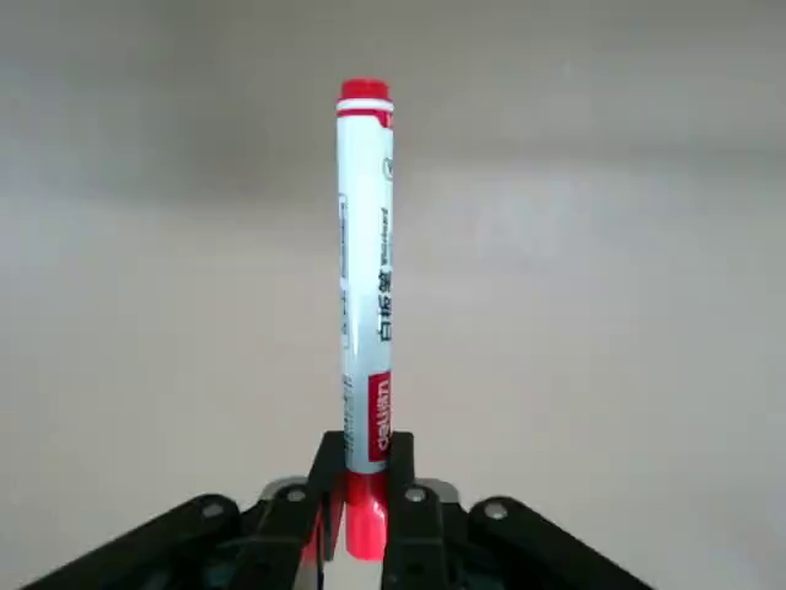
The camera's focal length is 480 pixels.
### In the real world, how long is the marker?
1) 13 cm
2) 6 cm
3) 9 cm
1) 13 cm

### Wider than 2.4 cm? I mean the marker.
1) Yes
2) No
2) No

